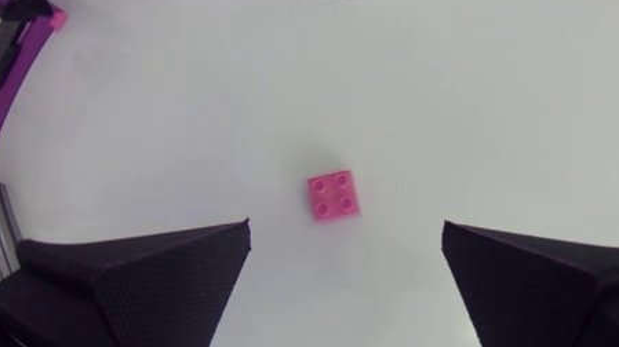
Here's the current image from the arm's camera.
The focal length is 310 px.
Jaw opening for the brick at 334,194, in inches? My estimate is 1.2 in.
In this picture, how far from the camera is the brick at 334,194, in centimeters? The brick at 334,194 sits about 21.5 cm away.
